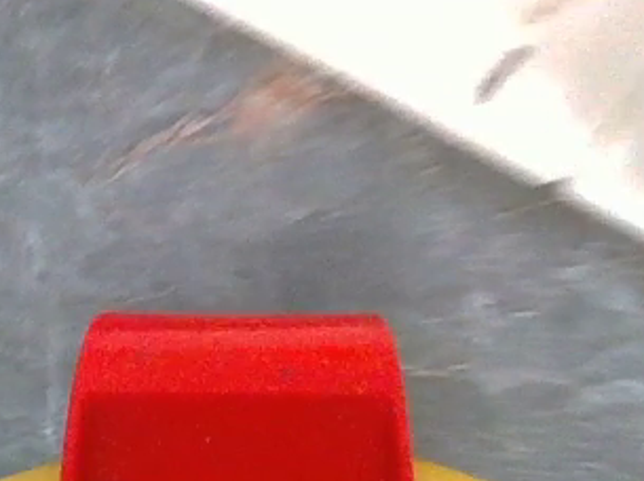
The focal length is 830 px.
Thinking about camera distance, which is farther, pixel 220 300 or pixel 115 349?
pixel 220 300

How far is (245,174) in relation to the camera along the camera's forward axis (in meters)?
0.150

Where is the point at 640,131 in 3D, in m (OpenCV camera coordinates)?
(0.041, -0.014, 0.109)

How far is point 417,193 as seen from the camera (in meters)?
0.151

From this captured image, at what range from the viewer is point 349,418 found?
0.079 m

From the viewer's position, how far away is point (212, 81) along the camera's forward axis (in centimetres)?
15.1

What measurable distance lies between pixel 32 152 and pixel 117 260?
2.6cm

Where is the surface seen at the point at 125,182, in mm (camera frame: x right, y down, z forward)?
(-36, -11, 150)

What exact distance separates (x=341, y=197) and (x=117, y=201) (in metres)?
0.041

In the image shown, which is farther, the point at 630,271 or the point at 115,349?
the point at 630,271

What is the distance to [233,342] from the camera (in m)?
0.085

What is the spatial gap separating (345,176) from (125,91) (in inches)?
1.72

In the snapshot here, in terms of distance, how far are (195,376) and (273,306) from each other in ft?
0.227

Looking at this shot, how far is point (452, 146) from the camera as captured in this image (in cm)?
15.1

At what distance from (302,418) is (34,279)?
88 millimetres

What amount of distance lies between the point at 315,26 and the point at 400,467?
0.220 ft

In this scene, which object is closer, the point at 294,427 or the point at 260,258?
the point at 294,427

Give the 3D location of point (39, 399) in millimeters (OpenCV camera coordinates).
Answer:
(-52, 29, 149)

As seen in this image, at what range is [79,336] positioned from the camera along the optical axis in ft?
0.489

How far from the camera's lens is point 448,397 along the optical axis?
5.88 inches

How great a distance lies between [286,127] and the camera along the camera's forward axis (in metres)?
0.151
